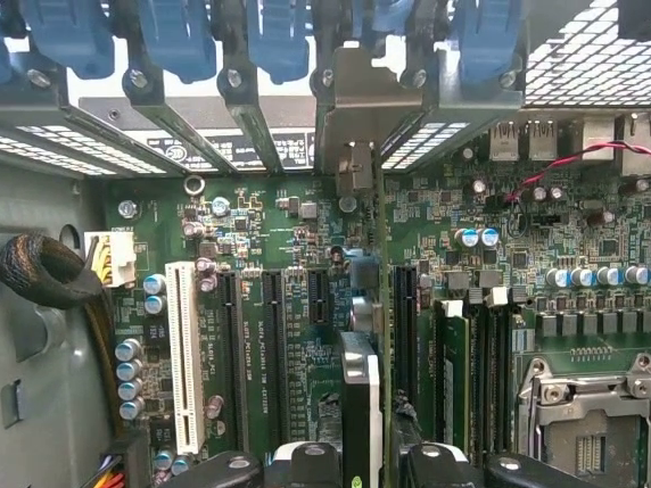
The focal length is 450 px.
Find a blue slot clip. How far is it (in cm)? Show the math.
Pixel: (275, 35)
Edge pixels: (249, 43), (306, 39)
Size in pixels = √((306 - 249)² + (43 - 39)²) = 57 px
True size ≈ 1.1 cm
Depth = focal length · true size / size in pixels = 450 · 1.1 / 57 = 8.7 cm
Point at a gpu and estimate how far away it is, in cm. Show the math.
Pixel: (360, 420)
Edge pixels: (343, 435), (382, 434)
Size in pixels = √((382 - 343)² + (435 - 434)²) = 39 px
True size ≈ 1.2 cm
Depth = focal length · true size / size in pixels = 450 · 1.2 / 39 = 13.8 cm
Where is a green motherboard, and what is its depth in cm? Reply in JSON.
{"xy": [265, 228], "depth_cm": 20.8}
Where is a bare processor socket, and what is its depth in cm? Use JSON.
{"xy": [590, 428], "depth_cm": 22.5}
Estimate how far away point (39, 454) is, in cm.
16.2
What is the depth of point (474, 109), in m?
0.104
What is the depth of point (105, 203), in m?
0.201
